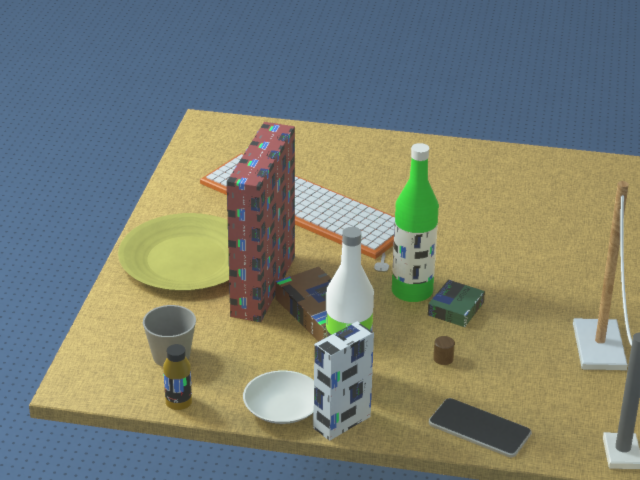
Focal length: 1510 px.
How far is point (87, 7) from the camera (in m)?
5.48
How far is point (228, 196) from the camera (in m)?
2.53
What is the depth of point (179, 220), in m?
2.90
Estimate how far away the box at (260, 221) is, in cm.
266.2
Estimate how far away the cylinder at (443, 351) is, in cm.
258.9
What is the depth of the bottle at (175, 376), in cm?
243.9
